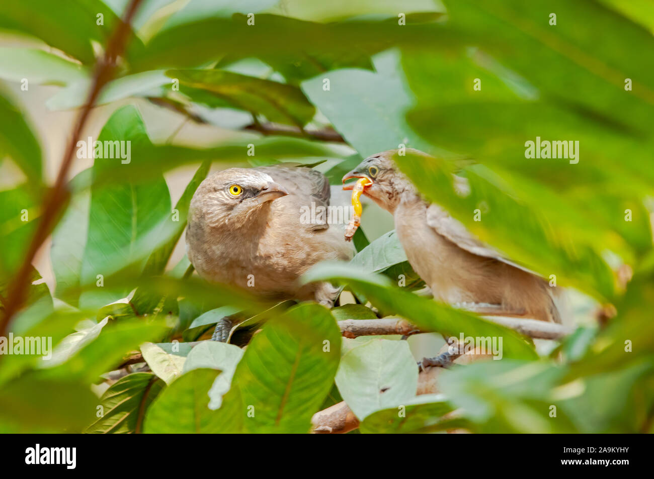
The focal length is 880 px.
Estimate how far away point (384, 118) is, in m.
0.613
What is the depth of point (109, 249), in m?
0.633
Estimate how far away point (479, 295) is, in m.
0.598
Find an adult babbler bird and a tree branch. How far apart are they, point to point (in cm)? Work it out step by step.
Adult babbler bird: at (453, 250), depth ≈ 59.7 cm
Tree branch: at (409, 328), depth ≈ 54.6 cm
Offset across the image ≈ 5.9 cm
Depth offset = 59.7 - 54.6 = 5.1 cm
Total distance = √(offset across the image² + depth offset²) = √(5.9² + 5.1²) = 7.8 cm
